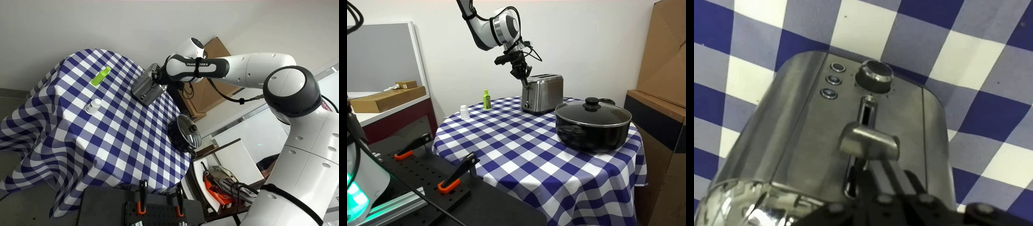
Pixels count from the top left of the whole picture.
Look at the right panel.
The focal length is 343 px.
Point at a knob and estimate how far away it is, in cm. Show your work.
Pixel: (876, 74)
Edges: (859, 68), (891, 84)
Apparent size = sqrt((891 - 859)**2 + (84 - 68)**2) = 36 px
Actual size ~ 2.6 cm
Distance from the camera = focal length * actual size / apparent size = 343 * 2.6 / 36 = 24.8 cm
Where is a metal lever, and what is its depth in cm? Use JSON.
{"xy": [869, 142], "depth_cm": 17.7}
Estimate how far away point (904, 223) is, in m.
0.108
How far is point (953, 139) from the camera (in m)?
0.322
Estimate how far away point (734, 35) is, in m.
0.306
